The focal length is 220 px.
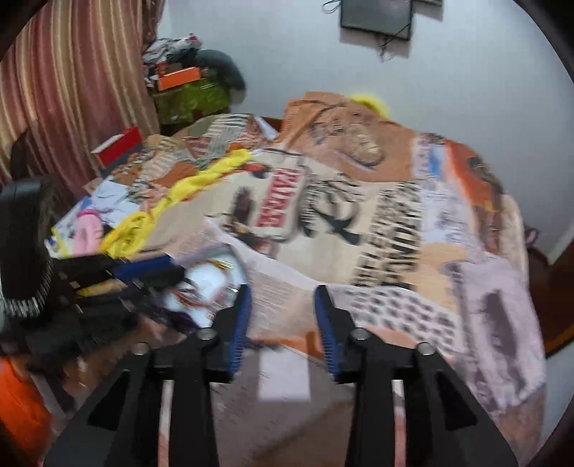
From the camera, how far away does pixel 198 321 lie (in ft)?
0.59

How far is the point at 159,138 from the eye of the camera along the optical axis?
813mm

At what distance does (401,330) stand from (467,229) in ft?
0.96

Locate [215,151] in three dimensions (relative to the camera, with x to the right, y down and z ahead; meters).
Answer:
(-0.272, -0.362, 0.857)

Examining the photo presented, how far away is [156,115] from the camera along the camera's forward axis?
1340mm

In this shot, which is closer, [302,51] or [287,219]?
[287,219]

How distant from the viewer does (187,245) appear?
0.26 meters

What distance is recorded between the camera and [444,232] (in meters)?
0.26

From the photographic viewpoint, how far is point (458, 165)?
1.604ft

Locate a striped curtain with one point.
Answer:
(71,107)

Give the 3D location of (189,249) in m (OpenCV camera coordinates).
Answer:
(-0.112, 0.015, 0.259)

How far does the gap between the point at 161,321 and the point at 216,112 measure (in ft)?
5.51

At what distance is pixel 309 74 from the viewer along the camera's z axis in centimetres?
113.1

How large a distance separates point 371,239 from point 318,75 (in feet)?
4.37

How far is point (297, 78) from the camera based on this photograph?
1.19m

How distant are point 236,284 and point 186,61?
153.7 centimetres

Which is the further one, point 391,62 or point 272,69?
point 272,69

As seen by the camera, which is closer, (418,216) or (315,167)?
(418,216)
